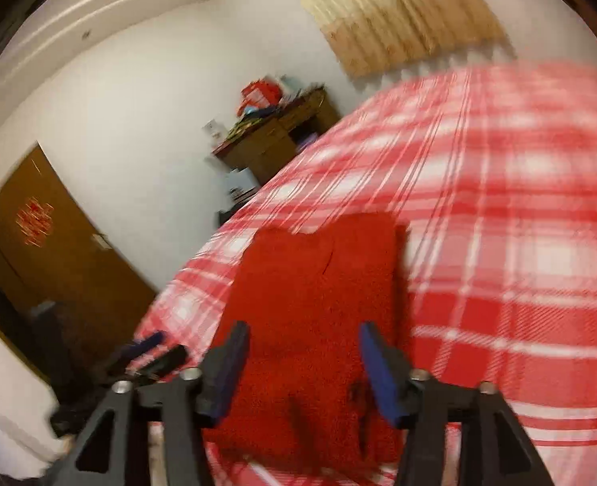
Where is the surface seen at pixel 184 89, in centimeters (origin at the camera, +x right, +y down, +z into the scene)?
(-105.3, -144.3, 177.3)

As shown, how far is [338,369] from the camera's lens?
148mm

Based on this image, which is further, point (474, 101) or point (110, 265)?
point (110, 265)

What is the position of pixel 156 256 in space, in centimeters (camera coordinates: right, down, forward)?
(-113.7, 9.0, 173.9)

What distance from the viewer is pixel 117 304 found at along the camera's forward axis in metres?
1.36

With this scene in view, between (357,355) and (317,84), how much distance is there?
2.56 m

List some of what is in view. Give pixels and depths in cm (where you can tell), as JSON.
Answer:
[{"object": "garment", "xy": [313, 275], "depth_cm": 22.2}, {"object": "brown door", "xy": [40, 247]}]

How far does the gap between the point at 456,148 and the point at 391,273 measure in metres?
0.25

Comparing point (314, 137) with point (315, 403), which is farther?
point (314, 137)

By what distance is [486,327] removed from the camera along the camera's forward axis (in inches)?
4.64

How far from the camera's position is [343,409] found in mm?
125

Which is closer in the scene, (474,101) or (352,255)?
(352,255)

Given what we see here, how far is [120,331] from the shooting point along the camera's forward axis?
1.33m

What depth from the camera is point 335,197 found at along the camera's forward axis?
39.2 centimetres

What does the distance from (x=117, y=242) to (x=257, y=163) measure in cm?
125.0

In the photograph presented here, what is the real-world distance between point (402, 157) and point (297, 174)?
277 millimetres

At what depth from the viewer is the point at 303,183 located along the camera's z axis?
51.2cm

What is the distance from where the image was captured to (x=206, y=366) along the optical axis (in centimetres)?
8.0
